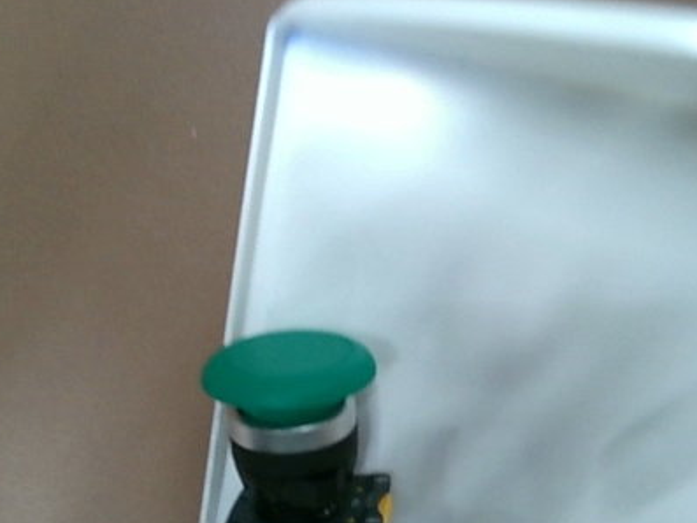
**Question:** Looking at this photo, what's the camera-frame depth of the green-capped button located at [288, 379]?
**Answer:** It's about 19 cm away.

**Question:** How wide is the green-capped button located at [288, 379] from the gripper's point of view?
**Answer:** Best guess: 5 cm.

